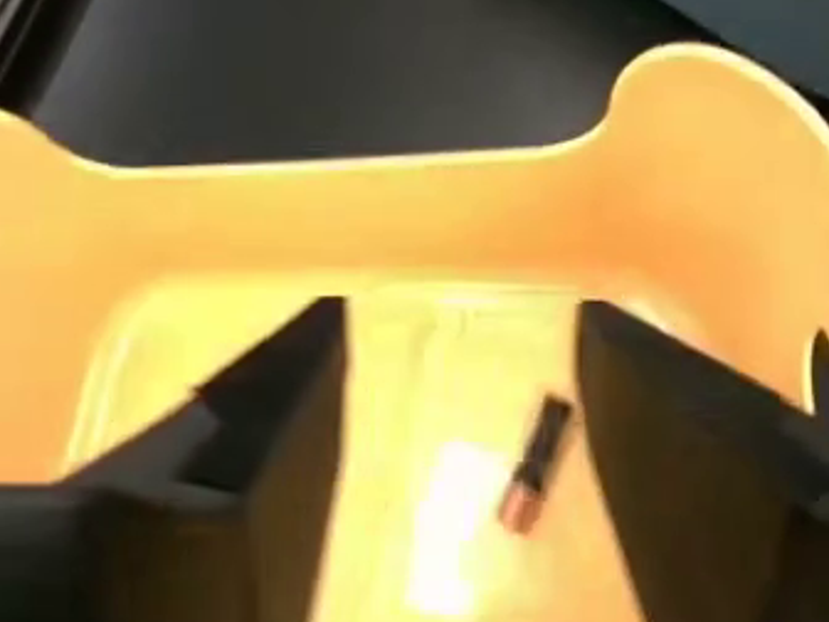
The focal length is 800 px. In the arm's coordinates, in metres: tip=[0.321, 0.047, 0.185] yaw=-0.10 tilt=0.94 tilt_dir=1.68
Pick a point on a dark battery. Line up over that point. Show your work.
Dark battery: pixel (534, 467)
Where the gripper would land: (582, 544)
Gap right in the image ≈ -0.012 m
Gap up in the image ≈ 0.023 m
Image right, in the arm's axes = (cos(yaw), sin(yaw)) = (cos(-0.10), sin(-0.10)) = (0.995, -0.100)
Image up, in the arm's axes = (-sin(yaw), cos(yaw)) = (0.100, 0.995)
Move = gap right · image right + gap up · image up = -0.012 · (0.995, -0.100) + 0.023 · (0.100, 0.995) = (-0.010, 0.024) m
Target = tip + move = (0.321, 0.047) + (-0.010, 0.024) = (0.311, 0.071) m
Distance to move = √((-0.010)² + 0.024²) = 0.026 m
Lined up already (within 0.02 m)? 0.026 ≥ 0.02, so no
